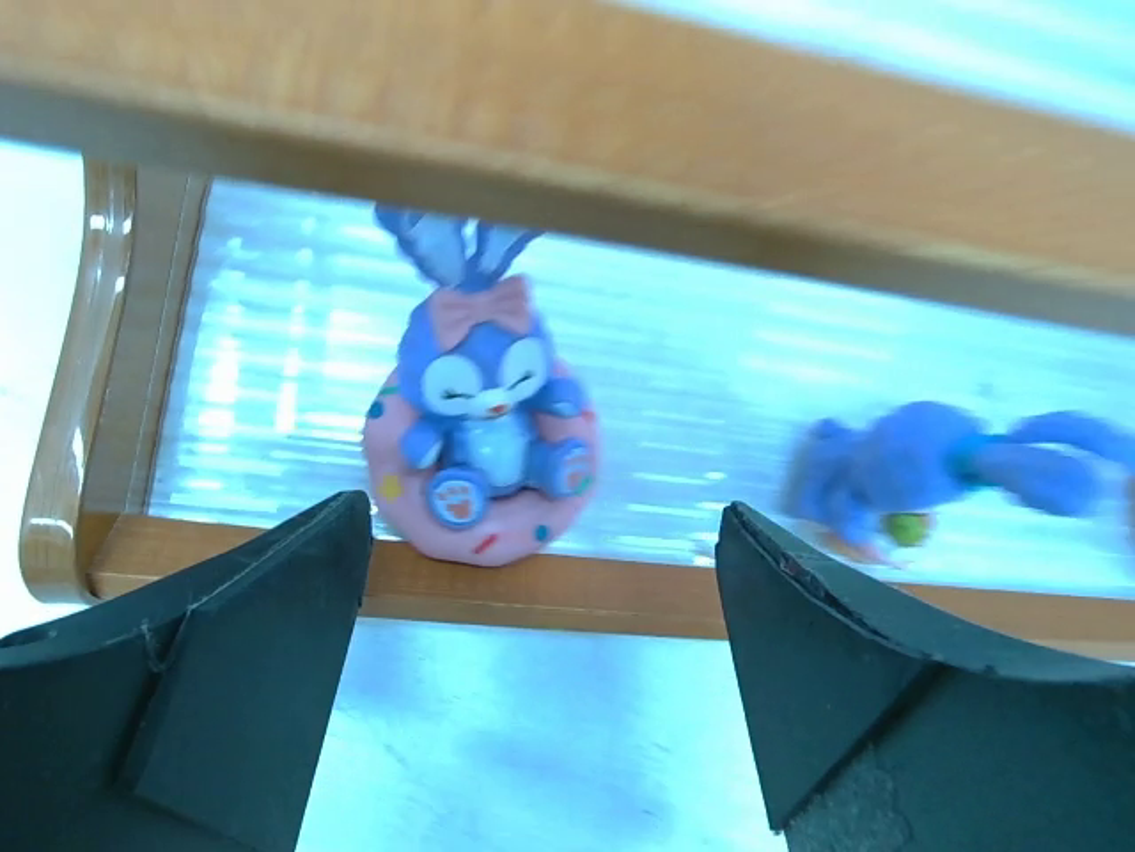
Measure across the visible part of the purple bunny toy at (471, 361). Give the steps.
Physical size ≈ 3.5 cm
Edges: (397, 369), (554, 353)
Size in pixels = sqrt((554 - 397)^2 + (369 - 353)^2) = 158 px
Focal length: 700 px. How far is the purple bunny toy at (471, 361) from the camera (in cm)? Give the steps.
Depth = focal length * physical size / size in pixels = 700 * 3.5 / 158 = 15.5 cm
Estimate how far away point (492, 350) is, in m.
0.148
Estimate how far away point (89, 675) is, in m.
0.063
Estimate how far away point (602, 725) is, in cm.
20.0
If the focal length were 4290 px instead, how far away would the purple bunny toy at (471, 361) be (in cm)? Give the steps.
Depth = focal length * physical size / size in pixels = 4290 * 3.5 / 158 = 95.0 cm
